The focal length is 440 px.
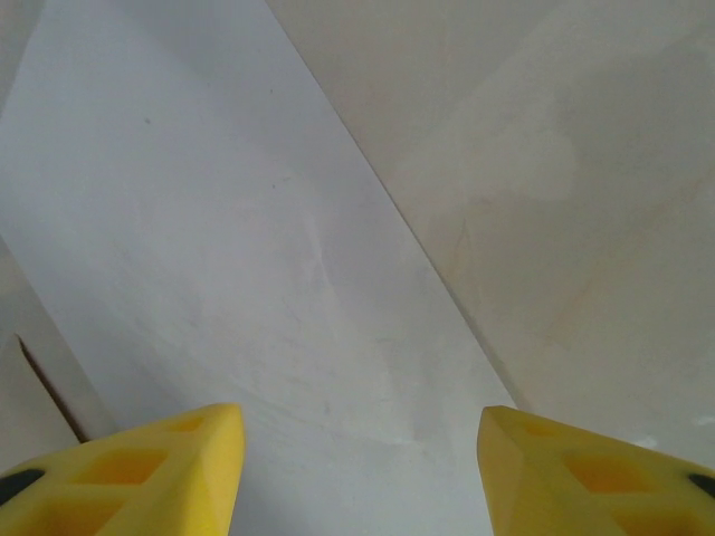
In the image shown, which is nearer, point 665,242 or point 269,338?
point 665,242

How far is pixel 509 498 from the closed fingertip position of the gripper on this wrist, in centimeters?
3.2

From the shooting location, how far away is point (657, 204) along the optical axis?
0.09 metres

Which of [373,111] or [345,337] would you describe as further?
[345,337]

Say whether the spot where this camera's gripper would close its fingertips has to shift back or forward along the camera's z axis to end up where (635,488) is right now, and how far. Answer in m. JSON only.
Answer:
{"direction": "back", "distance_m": 0.030}

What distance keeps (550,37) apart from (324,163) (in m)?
0.06

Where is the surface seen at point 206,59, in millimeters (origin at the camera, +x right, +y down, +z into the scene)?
(-47, -66, 138)

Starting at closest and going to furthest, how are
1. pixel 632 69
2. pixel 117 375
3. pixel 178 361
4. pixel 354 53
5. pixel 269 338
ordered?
pixel 632 69 < pixel 354 53 < pixel 269 338 < pixel 178 361 < pixel 117 375

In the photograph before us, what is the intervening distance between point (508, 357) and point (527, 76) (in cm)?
7.0

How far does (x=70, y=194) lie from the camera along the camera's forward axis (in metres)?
0.20

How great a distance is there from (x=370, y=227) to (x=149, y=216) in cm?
9.7

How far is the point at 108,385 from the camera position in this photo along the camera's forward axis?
227 mm

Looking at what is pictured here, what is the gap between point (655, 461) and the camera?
0.219 feet

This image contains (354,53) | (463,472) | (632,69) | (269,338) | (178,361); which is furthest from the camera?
(178,361)

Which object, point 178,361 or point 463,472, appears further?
point 178,361

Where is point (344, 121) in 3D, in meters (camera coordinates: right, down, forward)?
(-0.003, -0.041, 0.121)

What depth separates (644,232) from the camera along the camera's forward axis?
95 millimetres

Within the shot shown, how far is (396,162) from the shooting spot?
11.7 centimetres

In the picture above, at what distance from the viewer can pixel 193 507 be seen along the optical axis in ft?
0.23

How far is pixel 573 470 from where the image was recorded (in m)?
0.07

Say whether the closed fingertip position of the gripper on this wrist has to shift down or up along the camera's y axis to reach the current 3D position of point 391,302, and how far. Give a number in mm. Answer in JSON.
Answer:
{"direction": "up", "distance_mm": 24}

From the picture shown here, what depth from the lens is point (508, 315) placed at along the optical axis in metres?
0.11

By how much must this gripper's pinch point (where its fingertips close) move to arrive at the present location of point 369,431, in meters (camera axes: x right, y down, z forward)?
(0.003, 0.022, 0.055)

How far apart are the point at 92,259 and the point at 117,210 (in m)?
0.04

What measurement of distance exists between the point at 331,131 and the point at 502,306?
0.07 meters

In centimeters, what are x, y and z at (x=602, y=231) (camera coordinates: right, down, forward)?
(5.6, -0.8, 9.8)
